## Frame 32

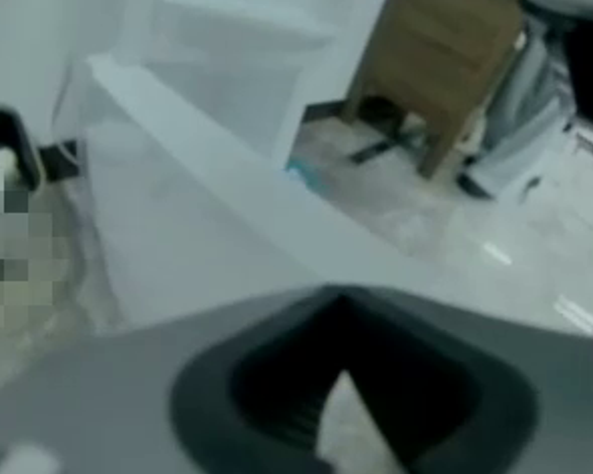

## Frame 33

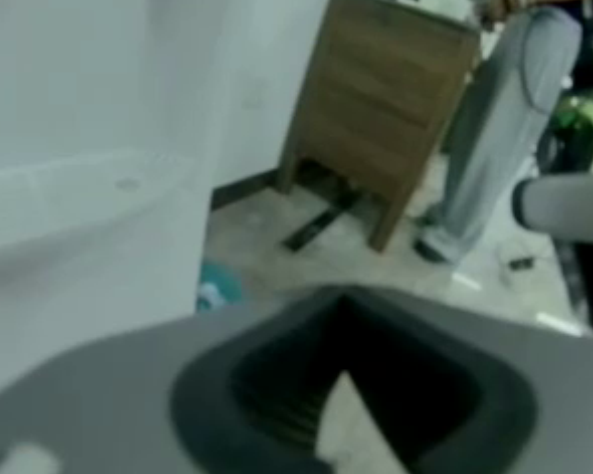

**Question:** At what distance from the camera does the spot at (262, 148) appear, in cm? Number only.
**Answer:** 92.2

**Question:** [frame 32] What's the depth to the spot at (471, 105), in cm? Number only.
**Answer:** 80.9

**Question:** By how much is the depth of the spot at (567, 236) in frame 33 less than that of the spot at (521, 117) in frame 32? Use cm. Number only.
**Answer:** 87.3

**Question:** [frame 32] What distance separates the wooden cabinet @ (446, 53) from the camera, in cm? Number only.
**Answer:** 76.9

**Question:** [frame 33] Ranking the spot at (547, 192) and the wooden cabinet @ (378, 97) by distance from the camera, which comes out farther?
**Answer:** wooden cabinet @ (378, 97)

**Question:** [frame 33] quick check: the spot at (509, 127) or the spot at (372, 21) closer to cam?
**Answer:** spot at (372, 21)

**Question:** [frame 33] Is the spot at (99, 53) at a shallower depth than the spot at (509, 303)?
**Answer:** yep

